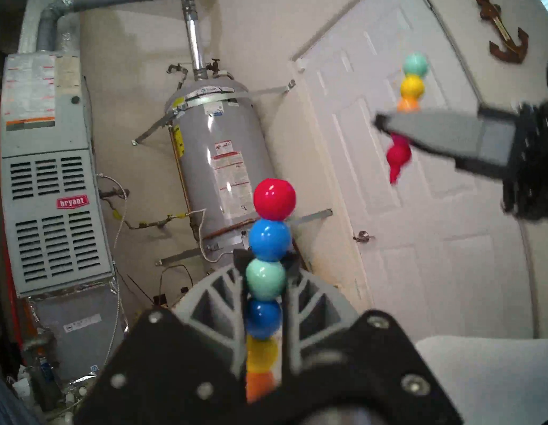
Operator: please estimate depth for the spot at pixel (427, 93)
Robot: approx. 105.1 cm
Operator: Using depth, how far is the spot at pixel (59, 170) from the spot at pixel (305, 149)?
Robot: approx. 129.7 cm
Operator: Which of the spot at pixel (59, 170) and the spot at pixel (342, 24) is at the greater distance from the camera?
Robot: the spot at pixel (342, 24)
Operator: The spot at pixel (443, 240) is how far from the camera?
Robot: approx. 113.0 cm
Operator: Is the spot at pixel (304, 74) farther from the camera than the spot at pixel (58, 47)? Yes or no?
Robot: yes
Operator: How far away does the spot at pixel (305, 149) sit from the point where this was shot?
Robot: approx. 162.0 cm
